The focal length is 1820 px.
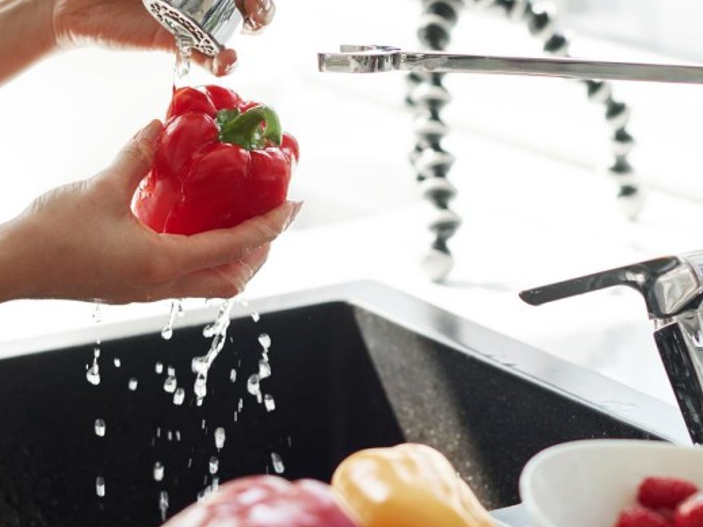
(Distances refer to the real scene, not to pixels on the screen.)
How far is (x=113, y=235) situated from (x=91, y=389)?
395mm

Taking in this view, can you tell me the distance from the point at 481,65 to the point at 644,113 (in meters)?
0.75

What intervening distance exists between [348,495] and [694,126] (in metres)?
0.96

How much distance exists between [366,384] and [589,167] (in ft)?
1.81

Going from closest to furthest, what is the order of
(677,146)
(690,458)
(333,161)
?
(690,458) → (677,146) → (333,161)

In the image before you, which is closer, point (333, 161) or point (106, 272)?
point (106, 272)

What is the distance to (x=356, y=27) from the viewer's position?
2302 mm

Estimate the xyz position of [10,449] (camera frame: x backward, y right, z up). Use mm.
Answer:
(-1360, -252, -137)

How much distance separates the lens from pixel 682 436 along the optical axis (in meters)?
1.11

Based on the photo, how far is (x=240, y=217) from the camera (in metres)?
1.15

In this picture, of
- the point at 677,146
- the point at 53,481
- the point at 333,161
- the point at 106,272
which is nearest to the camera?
the point at 106,272

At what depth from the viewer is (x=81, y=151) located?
194cm

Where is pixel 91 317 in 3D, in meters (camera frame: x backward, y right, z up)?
(-1.51, -0.21, -0.04)

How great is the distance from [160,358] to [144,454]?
8 cm

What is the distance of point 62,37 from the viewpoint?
1.37m

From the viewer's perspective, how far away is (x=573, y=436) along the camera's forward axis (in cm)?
122

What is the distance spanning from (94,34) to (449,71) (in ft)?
1.24

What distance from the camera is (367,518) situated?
826 millimetres

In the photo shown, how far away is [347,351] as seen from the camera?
147 centimetres

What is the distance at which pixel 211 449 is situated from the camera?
1439mm

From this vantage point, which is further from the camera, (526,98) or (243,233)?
(526,98)

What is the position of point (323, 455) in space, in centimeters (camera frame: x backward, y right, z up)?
(-148, -2, -16)
